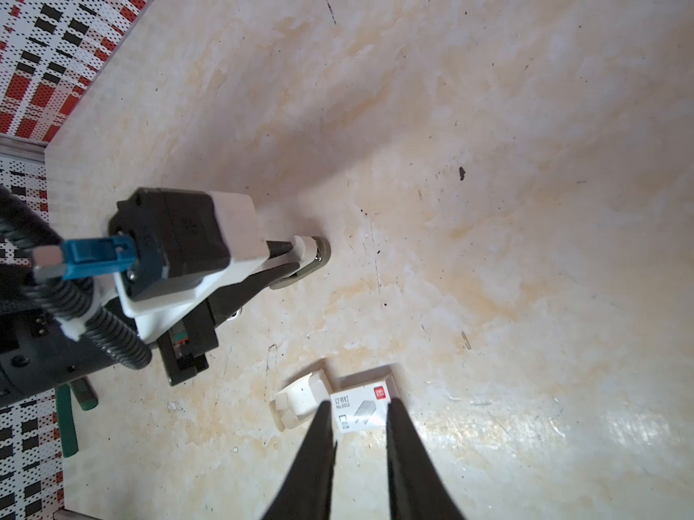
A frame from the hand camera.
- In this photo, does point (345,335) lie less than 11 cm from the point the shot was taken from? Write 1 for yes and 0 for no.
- 0
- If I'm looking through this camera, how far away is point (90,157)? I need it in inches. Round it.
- about 22 in
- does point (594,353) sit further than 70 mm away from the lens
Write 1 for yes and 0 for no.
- 1
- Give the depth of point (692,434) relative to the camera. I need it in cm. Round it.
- about 15 cm
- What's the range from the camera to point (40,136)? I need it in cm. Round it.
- about 70 cm
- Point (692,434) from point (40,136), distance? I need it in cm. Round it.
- about 111 cm
